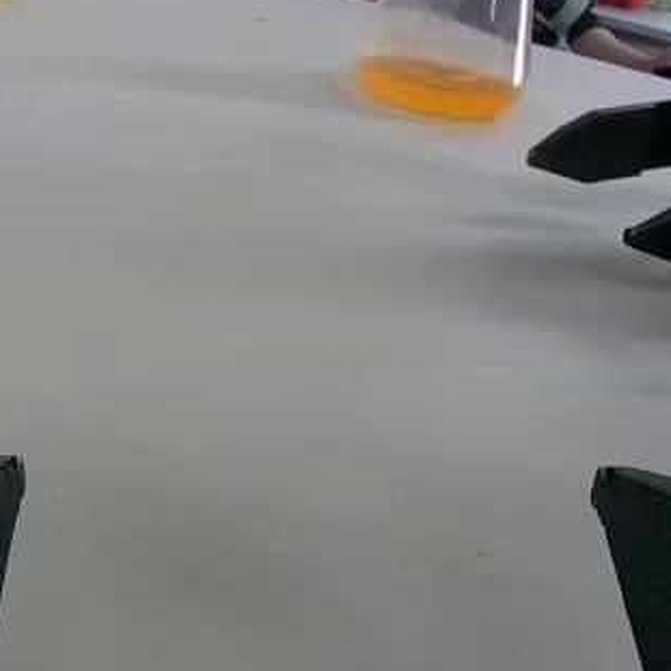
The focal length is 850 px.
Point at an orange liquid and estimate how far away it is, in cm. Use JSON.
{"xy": [436, 89], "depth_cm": 46.6}
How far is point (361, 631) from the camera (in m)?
0.146
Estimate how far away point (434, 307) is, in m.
0.264
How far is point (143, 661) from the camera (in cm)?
13.6
